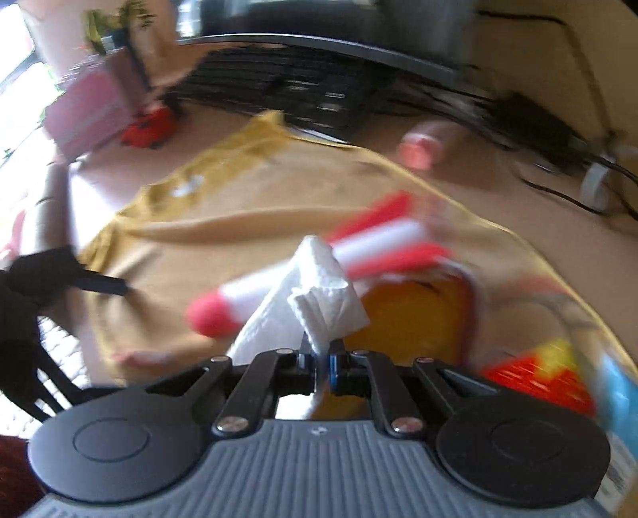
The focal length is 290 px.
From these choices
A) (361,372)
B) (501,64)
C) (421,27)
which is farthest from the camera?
(501,64)

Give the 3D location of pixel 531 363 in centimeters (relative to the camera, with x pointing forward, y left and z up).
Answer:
(11.5, -10.7, -4.8)

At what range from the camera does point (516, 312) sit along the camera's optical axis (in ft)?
0.565

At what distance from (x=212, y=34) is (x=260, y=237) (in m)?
0.481

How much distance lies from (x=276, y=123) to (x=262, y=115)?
3.3 cm

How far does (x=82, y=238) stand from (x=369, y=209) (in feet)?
1.129

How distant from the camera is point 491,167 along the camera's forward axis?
0.816 feet

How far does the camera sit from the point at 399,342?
0.177m

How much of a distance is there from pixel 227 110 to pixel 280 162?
18.6 cm

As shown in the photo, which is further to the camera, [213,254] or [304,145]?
[304,145]

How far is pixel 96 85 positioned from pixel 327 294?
564 mm

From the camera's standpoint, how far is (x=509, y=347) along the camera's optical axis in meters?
0.162

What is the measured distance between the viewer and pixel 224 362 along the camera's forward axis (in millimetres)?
83

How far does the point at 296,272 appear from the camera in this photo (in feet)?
0.468

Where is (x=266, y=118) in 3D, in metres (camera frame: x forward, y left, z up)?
(0.322, 0.061, 0.179)

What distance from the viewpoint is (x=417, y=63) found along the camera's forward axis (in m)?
0.206

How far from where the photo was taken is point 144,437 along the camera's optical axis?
0.042m

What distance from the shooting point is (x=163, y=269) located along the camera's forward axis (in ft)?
0.778

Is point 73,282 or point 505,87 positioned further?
point 505,87

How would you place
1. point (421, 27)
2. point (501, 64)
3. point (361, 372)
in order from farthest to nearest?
point (501, 64)
point (421, 27)
point (361, 372)

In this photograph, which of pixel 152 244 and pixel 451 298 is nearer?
pixel 451 298

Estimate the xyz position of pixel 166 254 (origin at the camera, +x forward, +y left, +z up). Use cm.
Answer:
(24.6, 13.8, 1.3)

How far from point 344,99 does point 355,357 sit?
284 millimetres
